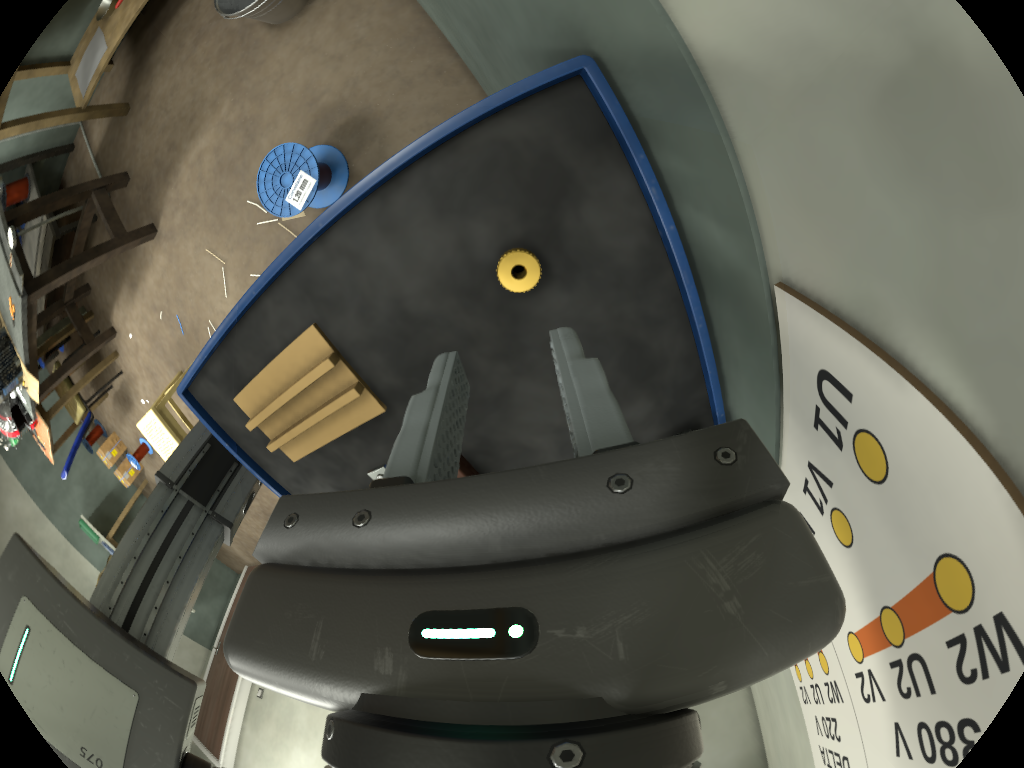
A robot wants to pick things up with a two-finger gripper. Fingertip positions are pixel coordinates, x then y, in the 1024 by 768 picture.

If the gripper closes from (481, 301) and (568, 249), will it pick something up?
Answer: Yes

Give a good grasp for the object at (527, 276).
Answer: [[481, 271], [555, 264]]

